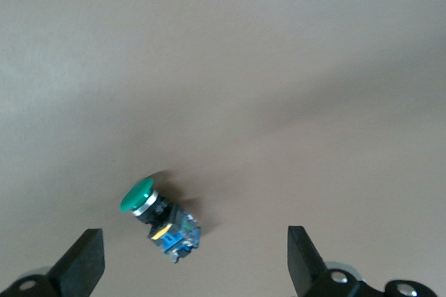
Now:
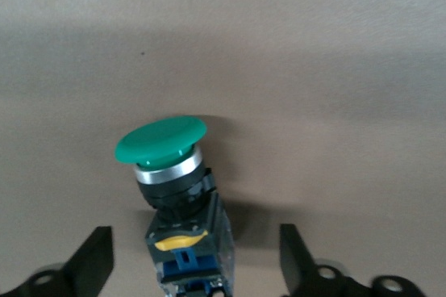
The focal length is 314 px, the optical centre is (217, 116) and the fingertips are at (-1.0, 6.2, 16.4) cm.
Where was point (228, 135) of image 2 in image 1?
[167, 177]
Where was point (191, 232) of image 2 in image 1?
[163, 226]
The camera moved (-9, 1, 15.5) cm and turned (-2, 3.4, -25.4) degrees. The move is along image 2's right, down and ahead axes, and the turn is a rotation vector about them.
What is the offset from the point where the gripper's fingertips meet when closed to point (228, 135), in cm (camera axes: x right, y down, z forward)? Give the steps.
Match in image 1: (167, 177)
Lens distortion: small
With the camera's turn undone = (167, 177) rotated by (2, -3.4, 25.4) degrees = (129, 135)
Disparity in x = 129 − 228 = -99 px
Pixels from centre = 129 − 217 = -88 px
Depth = (focal length × move right − pixels from centre × move ahead) ÷ disparity = (314 × (-9) − (-88) × 15.5) ÷ (-99) = (-2826 − (-1364)) ÷ (-99) = -1462 ÷ (-99) = 14.8 cm
Right of the camera = (x − centre x) × depth ÷ focal length = (228 − 217) × 14.8 ÷ 314 = 0.5 cm
Down from the camera = (y − centre y) × depth ÷ focal length = (135 − 116) × 14.8 ÷ 314 = 0.9 cm
Offset = (right, down, depth) − fingertips = (0.5, 0.9, 14.8) − (-1.0, 6.2, 16.4) = (1.5, -5.3, -1.6) cm
Between the fingers? no
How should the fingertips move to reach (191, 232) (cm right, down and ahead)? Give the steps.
Match in image 1: (163, 226)
Lens distortion: small
With the camera's turn undone = (163, 226) rotated by (2, -3.4, 25.4) degrees = (105, 178)
Disparity in x = 105 − 191 = -86 px
Pixels from centre = 105 − 217 = -112 px
Depth = (focal length × move right − pixels from centre × move ahead) ÷ disparity = (314 × (-9) − (-112) × 15.5) ÷ (-86) = (-2826 − (-1736)) ÷ (-86) = -1090 ÷ (-86) = 12.7 cm
Right of the camera = (x − centre x) × depth ÷ focal length = (191 − 217) × 12.7 ÷ 314 = -1.1 cm
Down from the camera = (y − centre y) × depth ÷ focal length = (232 − 116) × 12.7 ÷ 314 = 4.7 cm
Offset = (right, down, depth) − fingertips = (-1.1, 4.7, 12.7) − (-1.0, 6.2, 16.4) = (-0.1, -1.5, -3.7) cm
Between the fingers? no
